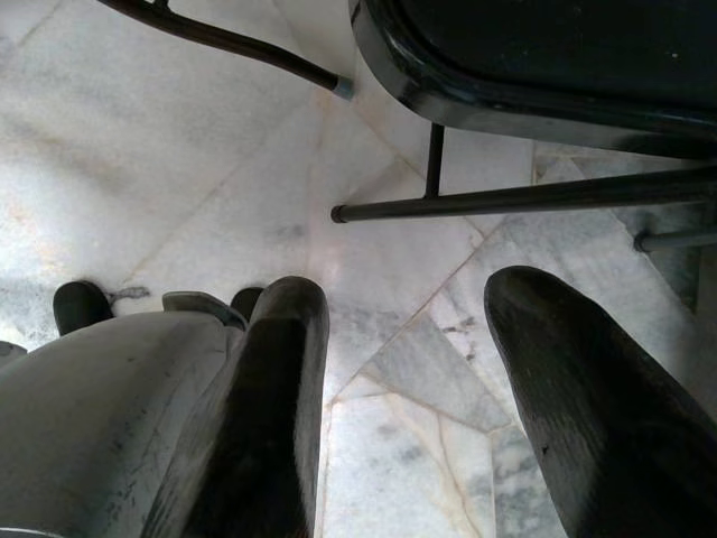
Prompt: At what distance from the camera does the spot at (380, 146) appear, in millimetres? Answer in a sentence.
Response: From where the picture was taken, the spot at (380, 146) is about 629 millimetres away.

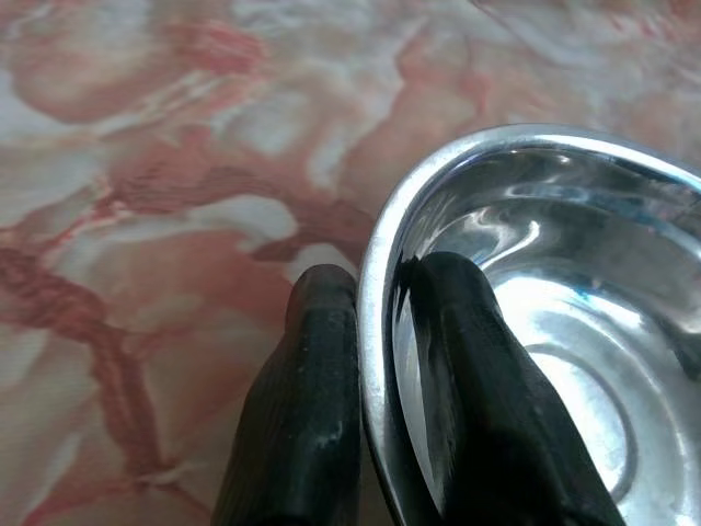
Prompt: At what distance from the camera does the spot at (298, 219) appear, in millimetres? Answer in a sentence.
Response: From where the picture was taken, the spot at (298, 219) is about 155 millimetres away.

